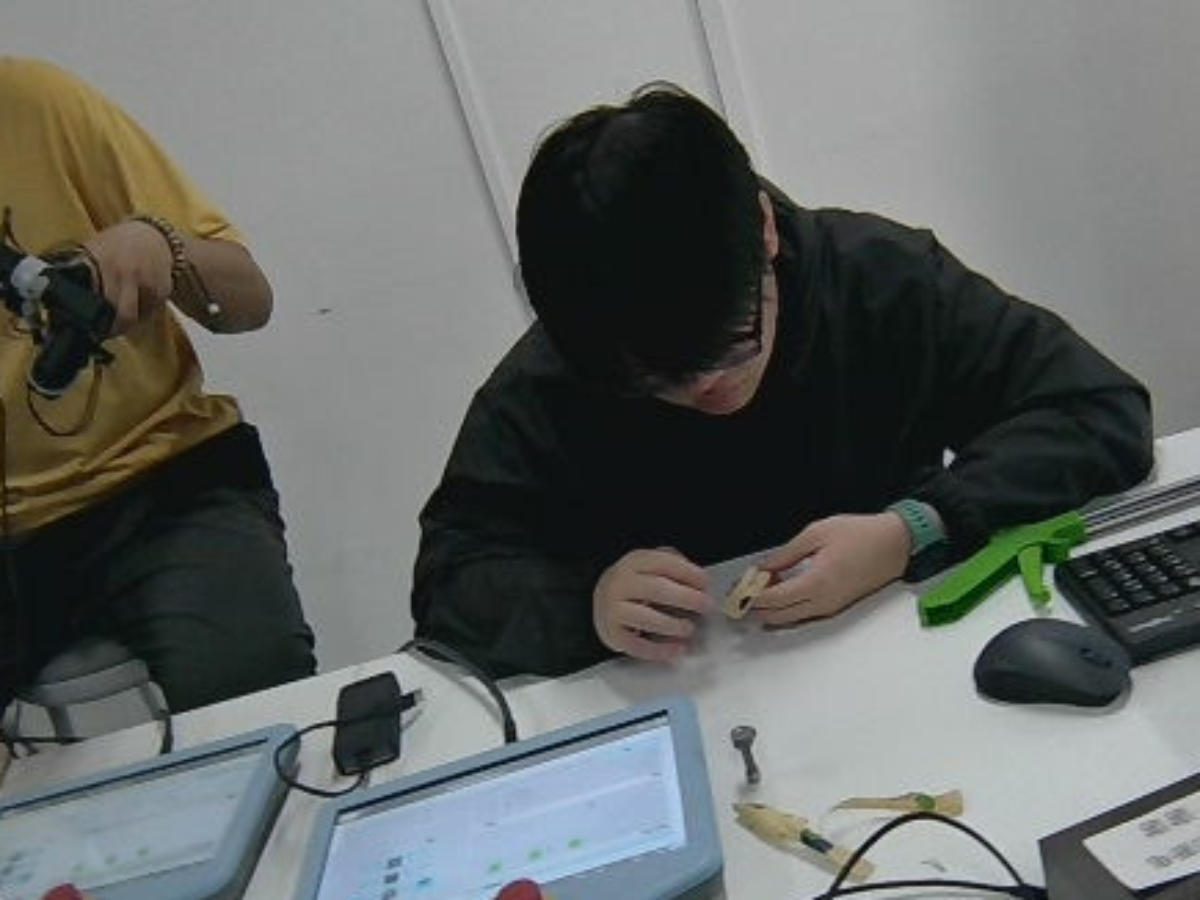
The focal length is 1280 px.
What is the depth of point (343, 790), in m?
1.02
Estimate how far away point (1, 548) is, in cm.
148.4
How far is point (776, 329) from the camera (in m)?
1.12
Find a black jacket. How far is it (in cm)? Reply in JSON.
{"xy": [908, 368], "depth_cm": 112.5}
